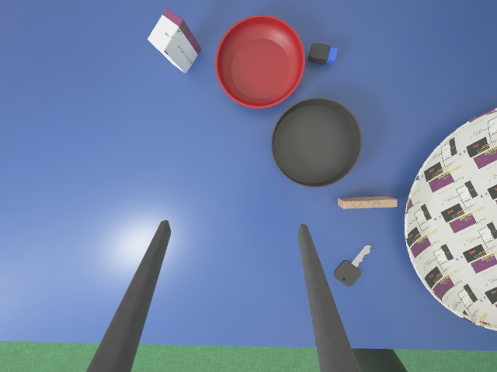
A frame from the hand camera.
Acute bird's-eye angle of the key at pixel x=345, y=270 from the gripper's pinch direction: 57 degrees
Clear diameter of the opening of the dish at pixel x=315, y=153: 9.3 centimetres
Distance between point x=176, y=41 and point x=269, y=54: 10.2 centimetres
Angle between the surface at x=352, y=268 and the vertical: 89 degrees
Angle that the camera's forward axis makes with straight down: 8 degrees
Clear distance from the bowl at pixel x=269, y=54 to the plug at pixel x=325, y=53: 0.8 centimetres
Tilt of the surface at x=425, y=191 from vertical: 71 degrees
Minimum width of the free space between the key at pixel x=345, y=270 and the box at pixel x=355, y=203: 5.0 centimetres
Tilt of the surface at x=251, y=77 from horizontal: 0 degrees
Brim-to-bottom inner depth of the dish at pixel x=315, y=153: 2.5 centimetres
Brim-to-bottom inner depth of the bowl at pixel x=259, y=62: 1.9 centimetres
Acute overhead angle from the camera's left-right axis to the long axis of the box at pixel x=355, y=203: 3 degrees
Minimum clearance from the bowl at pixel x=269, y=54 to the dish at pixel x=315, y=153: 1.0 centimetres
